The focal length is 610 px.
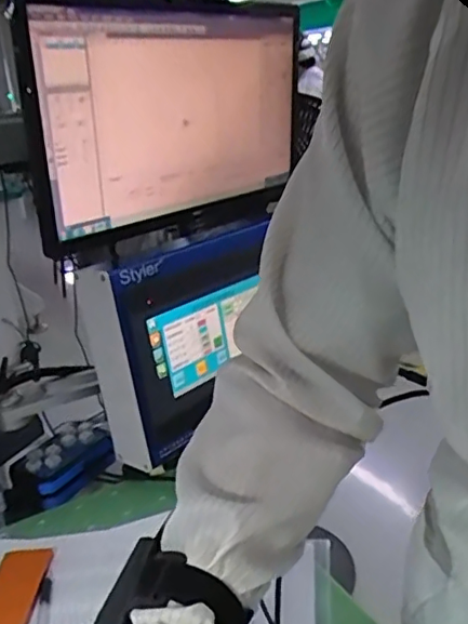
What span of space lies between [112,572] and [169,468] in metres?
0.18

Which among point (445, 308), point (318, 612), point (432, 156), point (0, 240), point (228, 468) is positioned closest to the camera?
point (432, 156)

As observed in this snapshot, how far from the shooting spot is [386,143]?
0.887 ft

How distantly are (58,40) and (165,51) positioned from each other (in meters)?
0.15

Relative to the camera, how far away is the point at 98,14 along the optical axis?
0.64m

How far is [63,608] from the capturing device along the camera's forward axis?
25.80 inches

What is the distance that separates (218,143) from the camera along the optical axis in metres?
0.82

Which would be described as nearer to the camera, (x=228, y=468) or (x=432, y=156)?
(x=432, y=156)

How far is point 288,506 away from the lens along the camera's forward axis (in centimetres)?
37.4

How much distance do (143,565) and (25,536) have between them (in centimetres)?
42.9

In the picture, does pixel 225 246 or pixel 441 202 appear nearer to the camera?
pixel 441 202

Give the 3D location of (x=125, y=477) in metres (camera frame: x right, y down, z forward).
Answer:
(-0.157, 0.241, 0.892)

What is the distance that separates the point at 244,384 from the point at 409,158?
19.4 cm

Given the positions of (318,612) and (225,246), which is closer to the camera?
(318,612)

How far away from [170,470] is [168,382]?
154 mm

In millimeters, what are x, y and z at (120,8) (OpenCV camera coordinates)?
(-123, -330, 667)

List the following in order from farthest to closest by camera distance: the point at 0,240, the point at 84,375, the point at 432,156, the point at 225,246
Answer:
the point at 0,240 > the point at 84,375 > the point at 225,246 > the point at 432,156

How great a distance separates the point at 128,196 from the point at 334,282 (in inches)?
16.92

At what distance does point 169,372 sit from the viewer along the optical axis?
0.80 meters

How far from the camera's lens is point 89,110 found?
26.13 inches

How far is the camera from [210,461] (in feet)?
1.32

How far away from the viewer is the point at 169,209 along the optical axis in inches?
30.00

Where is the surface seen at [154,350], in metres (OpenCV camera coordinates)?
(-0.101, 0.049, 0.777)
